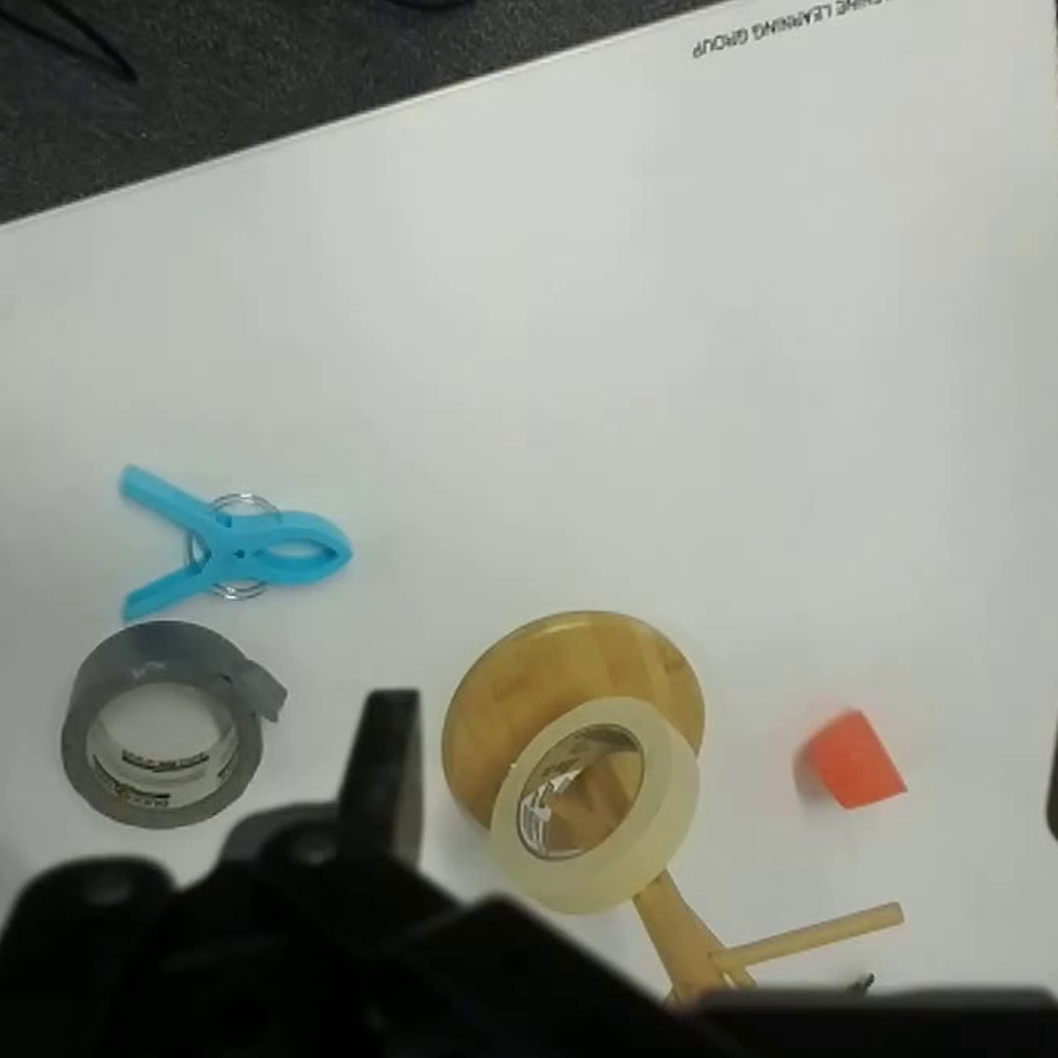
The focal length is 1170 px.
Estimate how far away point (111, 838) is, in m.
0.696
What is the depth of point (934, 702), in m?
0.788
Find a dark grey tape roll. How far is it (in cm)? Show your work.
Pixel: (157, 793)
Endpoints: (125, 822), (205, 628)
Span in the image = √((205 - 125)² + (822 - 628)²) = 210 px
True span ≈ 11.4 cm
Distance from the camera = focal length · true span / span in the image = 1170 · 11.4 / 210 = 63.5 cm
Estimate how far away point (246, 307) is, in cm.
58.8
